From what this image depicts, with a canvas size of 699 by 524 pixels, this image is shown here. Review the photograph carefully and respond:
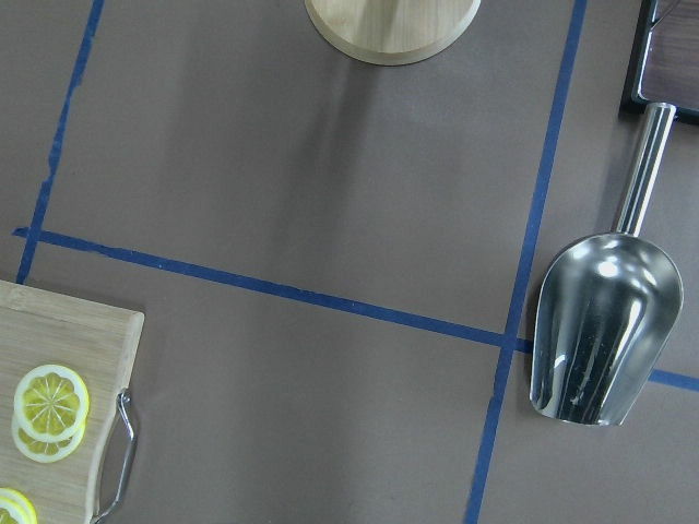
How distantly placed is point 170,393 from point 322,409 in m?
0.123

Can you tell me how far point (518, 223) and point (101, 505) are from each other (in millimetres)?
402

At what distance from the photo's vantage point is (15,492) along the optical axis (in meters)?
0.389

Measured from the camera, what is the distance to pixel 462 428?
15.52 inches

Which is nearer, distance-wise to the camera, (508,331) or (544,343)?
(544,343)

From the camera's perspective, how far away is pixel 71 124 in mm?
428

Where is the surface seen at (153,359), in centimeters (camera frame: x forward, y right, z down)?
(40.9, -16.0, 8.1)

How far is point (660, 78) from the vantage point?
0.395m

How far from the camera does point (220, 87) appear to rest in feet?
1.392

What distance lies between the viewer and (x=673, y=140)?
403 millimetres

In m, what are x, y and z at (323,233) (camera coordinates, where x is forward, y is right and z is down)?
(0.411, -0.022, -0.022)

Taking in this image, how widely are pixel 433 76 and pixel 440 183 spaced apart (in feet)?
0.295

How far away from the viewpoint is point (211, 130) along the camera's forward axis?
422 mm

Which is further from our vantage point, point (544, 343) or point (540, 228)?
point (540, 228)

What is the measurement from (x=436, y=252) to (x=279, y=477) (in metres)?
0.217

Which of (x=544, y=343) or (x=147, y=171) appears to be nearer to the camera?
(x=544, y=343)

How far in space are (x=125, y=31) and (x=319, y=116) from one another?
185 millimetres

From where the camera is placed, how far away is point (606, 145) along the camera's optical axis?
406 mm

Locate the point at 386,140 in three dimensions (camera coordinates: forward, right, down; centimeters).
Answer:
(41.4, 2.9, -9.9)

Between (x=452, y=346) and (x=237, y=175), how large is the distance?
0.223m

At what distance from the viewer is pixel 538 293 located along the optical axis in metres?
0.399
